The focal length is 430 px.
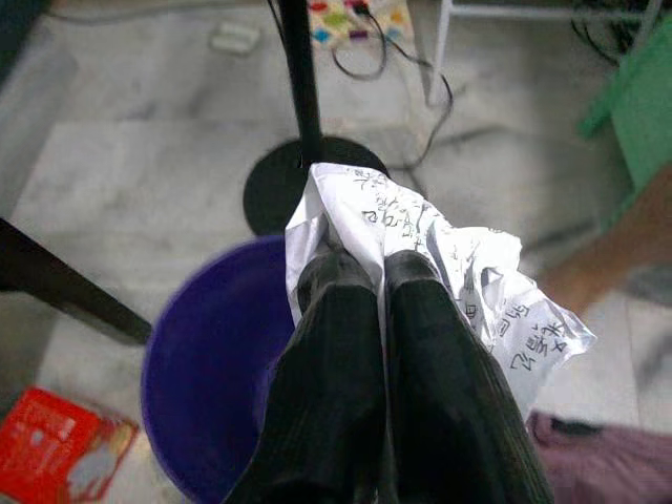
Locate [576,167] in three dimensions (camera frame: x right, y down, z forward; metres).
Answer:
(0.485, -0.163, 0.859)

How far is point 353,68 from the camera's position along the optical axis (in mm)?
985

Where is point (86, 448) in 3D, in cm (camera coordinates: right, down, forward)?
(-32.0, 25.7, 54.8)

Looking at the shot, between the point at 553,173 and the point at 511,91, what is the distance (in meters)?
0.220

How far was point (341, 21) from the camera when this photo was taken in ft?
3.496

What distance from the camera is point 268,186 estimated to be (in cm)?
82.4

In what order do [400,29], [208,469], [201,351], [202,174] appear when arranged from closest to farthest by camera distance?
[208,469]
[201,351]
[202,174]
[400,29]

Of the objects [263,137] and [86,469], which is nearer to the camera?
[86,469]

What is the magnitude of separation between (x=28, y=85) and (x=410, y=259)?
120.4 cm

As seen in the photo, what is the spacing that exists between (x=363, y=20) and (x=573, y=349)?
112.9cm

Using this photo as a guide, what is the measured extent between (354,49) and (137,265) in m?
0.689

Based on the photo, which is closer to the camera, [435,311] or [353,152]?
[435,311]

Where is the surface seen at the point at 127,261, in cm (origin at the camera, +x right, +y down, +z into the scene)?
(-38.5, 2.5, 78.7)

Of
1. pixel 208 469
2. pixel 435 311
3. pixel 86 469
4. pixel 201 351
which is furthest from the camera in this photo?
pixel 86 469

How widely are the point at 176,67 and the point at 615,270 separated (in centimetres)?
97.9

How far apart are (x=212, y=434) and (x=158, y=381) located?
0.107 meters

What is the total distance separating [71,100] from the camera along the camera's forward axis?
0.958 m

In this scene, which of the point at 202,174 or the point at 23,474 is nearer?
the point at 23,474

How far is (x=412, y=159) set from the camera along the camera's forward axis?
86.7 cm

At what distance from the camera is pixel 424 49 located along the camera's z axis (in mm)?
1003

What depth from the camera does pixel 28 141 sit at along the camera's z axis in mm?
908

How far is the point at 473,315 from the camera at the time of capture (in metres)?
0.107

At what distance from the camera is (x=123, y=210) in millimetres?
833
